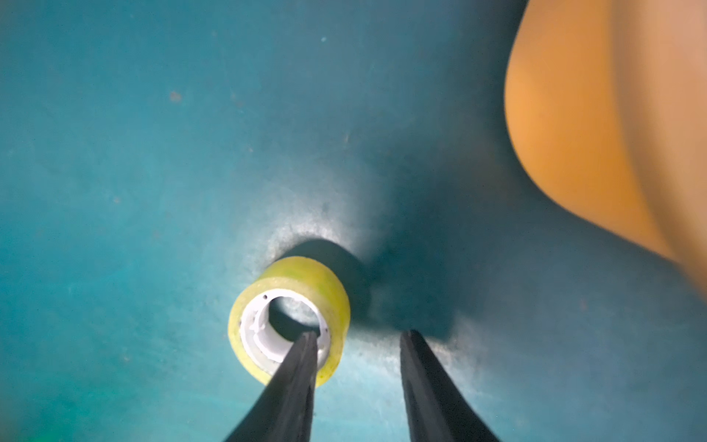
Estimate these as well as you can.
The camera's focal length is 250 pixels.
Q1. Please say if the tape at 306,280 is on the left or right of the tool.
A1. left

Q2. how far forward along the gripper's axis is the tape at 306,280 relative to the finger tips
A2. 0.8 cm

